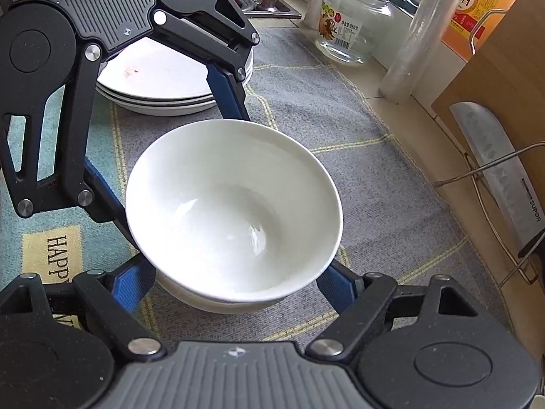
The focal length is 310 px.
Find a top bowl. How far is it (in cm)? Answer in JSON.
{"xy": [231, 208], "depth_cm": 18.0}
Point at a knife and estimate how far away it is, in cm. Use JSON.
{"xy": [497, 145], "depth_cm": 22.8}
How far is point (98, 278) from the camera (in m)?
0.096
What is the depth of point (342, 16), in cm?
36.9
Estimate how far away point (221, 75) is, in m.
0.165
